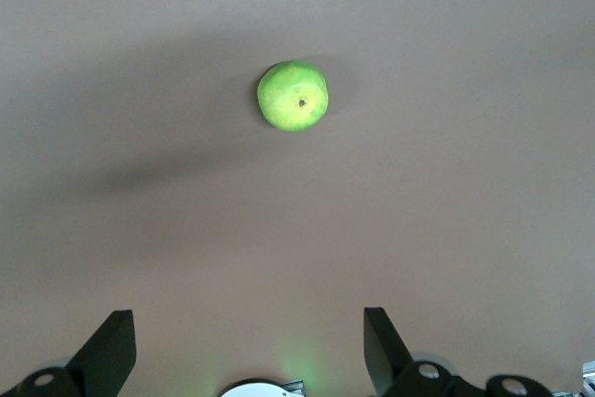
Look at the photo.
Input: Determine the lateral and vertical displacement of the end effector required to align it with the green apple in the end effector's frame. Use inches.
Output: Right by 1.2 in / up by 4.6 in.
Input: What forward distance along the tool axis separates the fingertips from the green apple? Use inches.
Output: 10.5 in.
